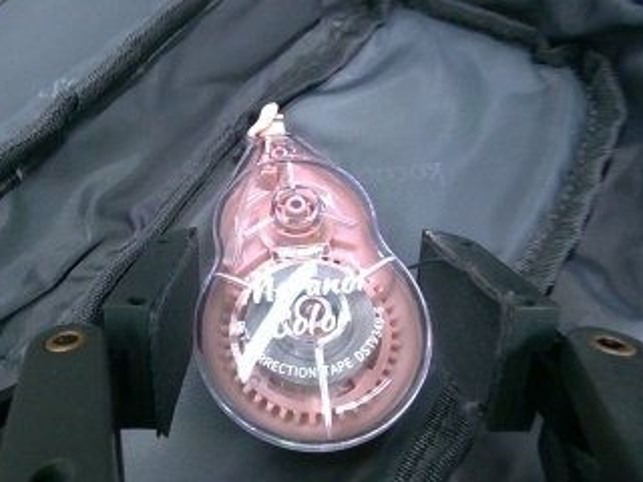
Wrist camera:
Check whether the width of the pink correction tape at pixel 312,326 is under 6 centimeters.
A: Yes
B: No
A
